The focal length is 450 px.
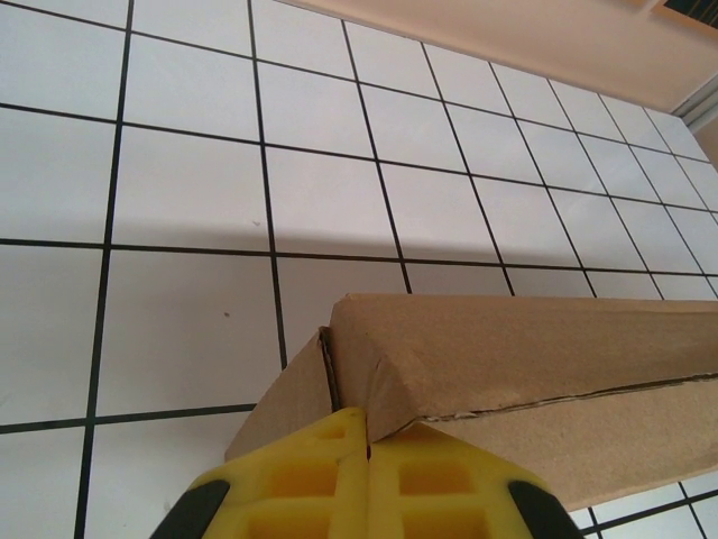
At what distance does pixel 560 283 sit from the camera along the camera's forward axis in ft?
1.312

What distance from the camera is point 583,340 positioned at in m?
0.122

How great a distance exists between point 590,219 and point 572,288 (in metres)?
0.110

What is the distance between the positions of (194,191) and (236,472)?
0.872 ft

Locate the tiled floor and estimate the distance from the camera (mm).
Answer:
(192, 181), 304 mm

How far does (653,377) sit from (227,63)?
0.378 m

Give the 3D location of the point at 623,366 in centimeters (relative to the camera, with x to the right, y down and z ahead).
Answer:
(7.2, 2.6, 11.9)

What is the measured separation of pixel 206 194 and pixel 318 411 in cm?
22.9

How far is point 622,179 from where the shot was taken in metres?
0.539

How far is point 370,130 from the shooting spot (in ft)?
1.318

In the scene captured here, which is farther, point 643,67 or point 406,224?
point 643,67

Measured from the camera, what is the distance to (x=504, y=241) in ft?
1.305

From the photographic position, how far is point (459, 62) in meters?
0.524

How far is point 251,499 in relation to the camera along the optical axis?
0.060 metres

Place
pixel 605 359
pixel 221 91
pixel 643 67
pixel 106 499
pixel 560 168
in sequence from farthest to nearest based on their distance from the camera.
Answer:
pixel 643 67
pixel 560 168
pixel 221 91
pixel 106 499
pixel 605 359

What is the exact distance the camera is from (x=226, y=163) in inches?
12.69

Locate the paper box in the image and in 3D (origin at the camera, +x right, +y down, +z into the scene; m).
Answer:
(527, 349), at (0.041, 0.019, 0.107)

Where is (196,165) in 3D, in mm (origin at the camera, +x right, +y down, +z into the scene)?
(-113, -75, 311)

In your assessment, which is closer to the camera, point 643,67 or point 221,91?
point 221,91
